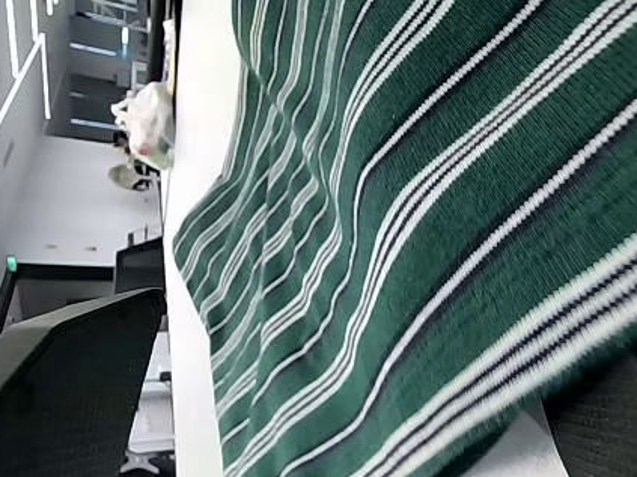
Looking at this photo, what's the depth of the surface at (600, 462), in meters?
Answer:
0.068 m
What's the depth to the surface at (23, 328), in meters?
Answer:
0.066 m
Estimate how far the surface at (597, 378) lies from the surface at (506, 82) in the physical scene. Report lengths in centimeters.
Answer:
5.3 cm
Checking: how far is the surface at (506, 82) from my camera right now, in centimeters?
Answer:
8.5 cm
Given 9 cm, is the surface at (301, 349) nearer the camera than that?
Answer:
no
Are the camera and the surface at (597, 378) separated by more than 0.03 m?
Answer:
yes
